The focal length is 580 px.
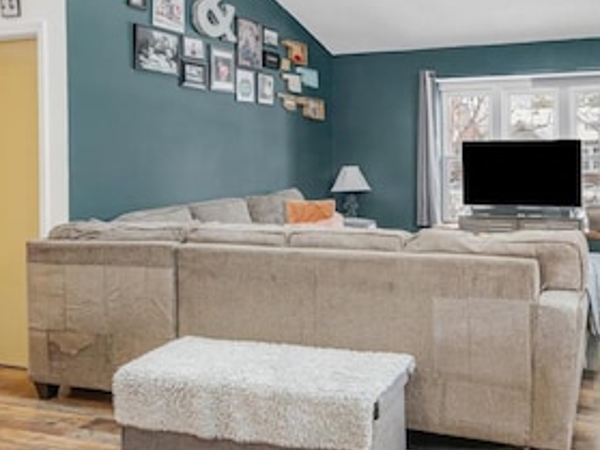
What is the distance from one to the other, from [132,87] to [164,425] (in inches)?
91.2

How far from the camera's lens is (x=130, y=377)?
249cm

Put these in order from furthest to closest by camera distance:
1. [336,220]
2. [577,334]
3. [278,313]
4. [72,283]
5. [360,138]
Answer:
[360,138] > [336,220] > [72,283] > [278,313] > [577,334]

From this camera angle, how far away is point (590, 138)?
16.9 feet

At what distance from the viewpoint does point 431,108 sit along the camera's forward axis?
570 centimetres

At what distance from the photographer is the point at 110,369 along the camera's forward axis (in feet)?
10.5

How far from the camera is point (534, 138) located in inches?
210

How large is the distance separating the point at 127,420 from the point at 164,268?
2.33ft

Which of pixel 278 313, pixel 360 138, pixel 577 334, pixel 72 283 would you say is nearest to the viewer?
pixel 577 334

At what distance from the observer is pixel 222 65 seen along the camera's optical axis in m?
4.70

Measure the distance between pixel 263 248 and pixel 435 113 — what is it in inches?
141

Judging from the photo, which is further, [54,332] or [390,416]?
[54,332]

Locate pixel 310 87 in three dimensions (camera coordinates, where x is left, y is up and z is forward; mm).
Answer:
(-148, 1426, 5925)

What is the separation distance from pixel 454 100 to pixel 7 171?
397 cm

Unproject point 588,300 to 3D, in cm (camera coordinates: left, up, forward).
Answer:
(-127, -33, 240)

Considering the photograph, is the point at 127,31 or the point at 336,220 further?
the point at 336,220

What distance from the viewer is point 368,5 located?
198 inches

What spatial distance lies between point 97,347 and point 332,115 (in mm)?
3874

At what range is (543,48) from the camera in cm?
515

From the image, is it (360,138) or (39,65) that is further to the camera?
(360,138)

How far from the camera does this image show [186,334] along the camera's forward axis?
2.98m

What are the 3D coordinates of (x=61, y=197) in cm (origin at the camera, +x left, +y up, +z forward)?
(131, 19, 370)

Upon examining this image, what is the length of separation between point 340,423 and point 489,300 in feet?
2.32
